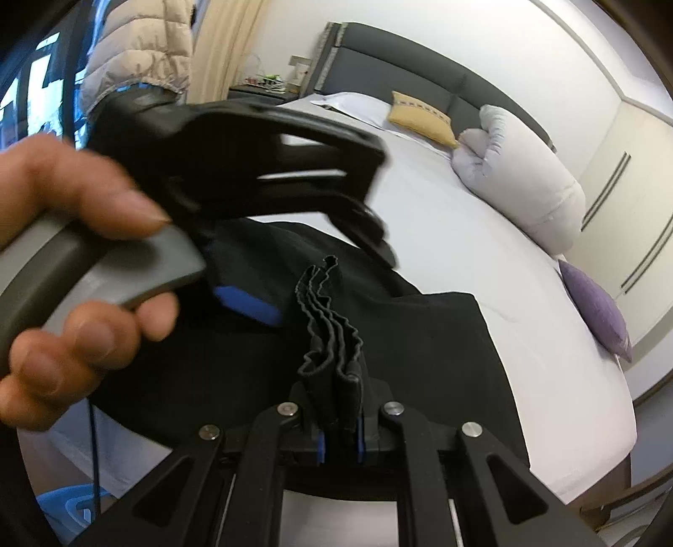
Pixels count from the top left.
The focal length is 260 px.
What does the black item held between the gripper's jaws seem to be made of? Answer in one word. Fabric
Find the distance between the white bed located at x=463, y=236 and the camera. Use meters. 0.579m
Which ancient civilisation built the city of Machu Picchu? Machu Picchu was built by the Inca in the fifteenth century.
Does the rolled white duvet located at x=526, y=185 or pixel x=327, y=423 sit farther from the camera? The rolled white duvet located at x=526, y=185
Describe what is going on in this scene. A black gripper is holding a bunched-up piece of dark fabric at the side of a bed in a bedroom. A person's hand is on a grey and black handle at the left, with another black device in front of the bed. Pillows and a bulky folded bedding item lie on the bed, and there are pale cupboards on the right.
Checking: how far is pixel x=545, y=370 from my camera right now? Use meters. 0.365m
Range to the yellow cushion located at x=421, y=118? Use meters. 1.114m
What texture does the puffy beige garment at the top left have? Quilted, with puffy horizontal sections
